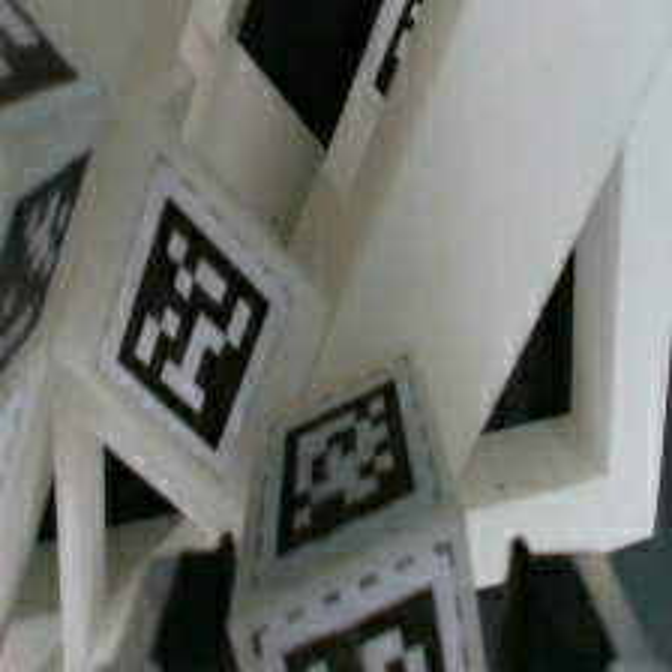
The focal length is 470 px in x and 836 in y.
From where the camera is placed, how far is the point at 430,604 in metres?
0.063

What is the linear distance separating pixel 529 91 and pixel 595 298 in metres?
0.121

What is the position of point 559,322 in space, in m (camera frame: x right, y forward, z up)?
(0.092, 0.200, 0.002)

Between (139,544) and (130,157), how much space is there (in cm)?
12.5

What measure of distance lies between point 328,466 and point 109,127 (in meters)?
0.049

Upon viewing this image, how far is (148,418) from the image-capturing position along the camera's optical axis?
9.2cm

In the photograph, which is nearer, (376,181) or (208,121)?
(376,181)

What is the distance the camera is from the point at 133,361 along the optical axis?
3.51 inches

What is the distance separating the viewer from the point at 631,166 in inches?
6.29

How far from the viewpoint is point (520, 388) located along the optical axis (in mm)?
205

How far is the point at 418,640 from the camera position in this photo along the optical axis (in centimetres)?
6.4

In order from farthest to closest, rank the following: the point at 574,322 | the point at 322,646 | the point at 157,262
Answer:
1. the point at 574,322
2. the point at 157,262
3. the point at 322,646

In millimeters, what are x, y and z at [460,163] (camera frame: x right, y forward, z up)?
(21, 84, 17)

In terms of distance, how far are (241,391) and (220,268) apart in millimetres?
14

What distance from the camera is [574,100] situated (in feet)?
0.270

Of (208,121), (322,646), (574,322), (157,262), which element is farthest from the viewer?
(574,322)

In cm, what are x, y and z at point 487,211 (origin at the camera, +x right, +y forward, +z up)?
(2.6, 8.6, 1.2)

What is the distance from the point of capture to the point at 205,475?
94mm

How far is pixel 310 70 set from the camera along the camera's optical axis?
174 millimetres

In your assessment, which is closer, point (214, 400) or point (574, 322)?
point (214, 400)

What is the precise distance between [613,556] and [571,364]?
0.061m

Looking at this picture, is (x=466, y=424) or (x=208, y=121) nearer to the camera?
(x=466, y=424)
